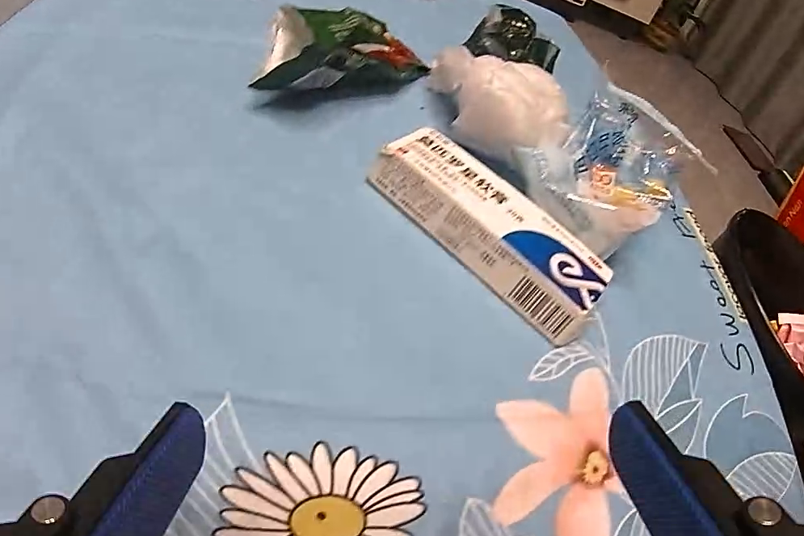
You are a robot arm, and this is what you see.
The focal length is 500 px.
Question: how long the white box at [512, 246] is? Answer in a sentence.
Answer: Lengthwise, the white box at [512, 246] comes in at around 13.1 centimeters.

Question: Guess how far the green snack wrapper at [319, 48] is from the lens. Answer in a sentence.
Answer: From where the picture was taken, the green snack wrapper at [319, 48] is about 24.8 centimeters away.

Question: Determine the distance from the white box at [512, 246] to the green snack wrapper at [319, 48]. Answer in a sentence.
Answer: The white box at [512, 246] and the green snack wrapper at [319, 48] sit about 14.6 centimeters from each other.

